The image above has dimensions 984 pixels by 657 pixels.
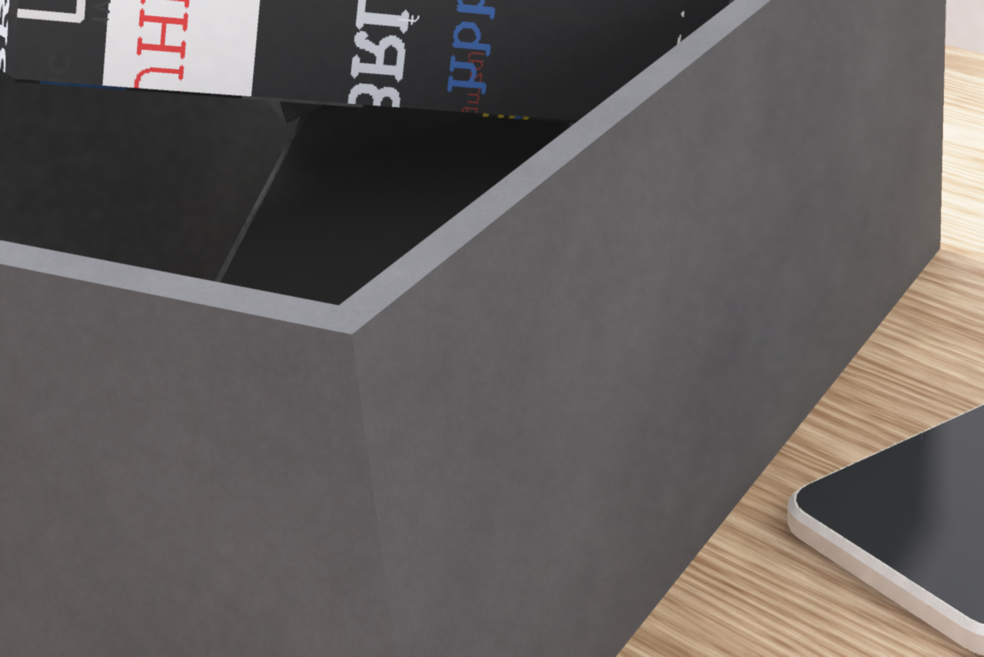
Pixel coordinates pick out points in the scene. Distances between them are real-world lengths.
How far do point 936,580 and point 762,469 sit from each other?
0.070 meters

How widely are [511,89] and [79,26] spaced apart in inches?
4.21

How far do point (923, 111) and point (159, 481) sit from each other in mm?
287

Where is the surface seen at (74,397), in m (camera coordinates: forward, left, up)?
(0.352, 0.076, -0.013)

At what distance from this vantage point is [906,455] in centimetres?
47.0

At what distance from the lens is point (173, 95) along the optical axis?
56.0 cm

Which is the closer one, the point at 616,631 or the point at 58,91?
the point at 616,631

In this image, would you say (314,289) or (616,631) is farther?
(314,289)

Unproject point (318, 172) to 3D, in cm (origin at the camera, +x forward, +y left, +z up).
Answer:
(49.4, 4.5, 4.0)

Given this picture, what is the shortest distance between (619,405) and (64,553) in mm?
117

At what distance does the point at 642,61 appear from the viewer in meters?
0.485

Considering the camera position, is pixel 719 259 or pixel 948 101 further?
pixel 948 101

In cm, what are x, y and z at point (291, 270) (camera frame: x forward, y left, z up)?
(46.6, 4.9, 1.4)

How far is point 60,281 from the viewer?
13.36 inches

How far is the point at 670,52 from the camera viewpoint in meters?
0.413

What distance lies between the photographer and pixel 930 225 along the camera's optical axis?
57.5 cm

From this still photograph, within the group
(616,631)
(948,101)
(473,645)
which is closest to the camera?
(473,645)

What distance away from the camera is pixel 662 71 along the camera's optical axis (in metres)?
0.403

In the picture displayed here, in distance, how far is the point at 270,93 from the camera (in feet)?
1.475

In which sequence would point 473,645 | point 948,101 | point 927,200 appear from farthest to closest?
point 948,101, point 927,200, point 473,645

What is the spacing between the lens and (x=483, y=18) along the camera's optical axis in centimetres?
46.5

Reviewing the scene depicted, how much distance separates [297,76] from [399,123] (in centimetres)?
6.4

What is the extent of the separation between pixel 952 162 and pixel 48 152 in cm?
30.2
